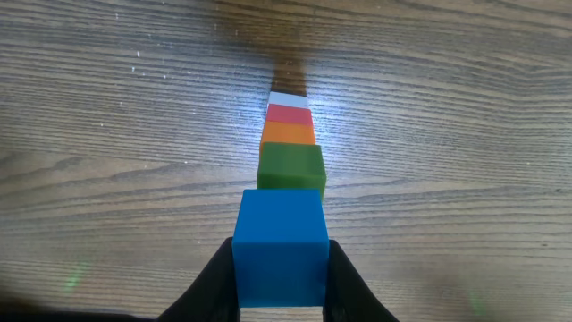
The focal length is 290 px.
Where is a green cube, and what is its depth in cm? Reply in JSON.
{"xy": [290, 166], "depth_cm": 11.0}
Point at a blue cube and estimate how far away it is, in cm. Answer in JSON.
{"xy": [281, 241], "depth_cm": 7.9}
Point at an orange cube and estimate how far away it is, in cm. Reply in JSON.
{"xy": [279, 132], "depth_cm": 14.0}
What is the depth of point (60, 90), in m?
0.198
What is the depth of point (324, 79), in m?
0.192
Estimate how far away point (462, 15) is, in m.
0.173
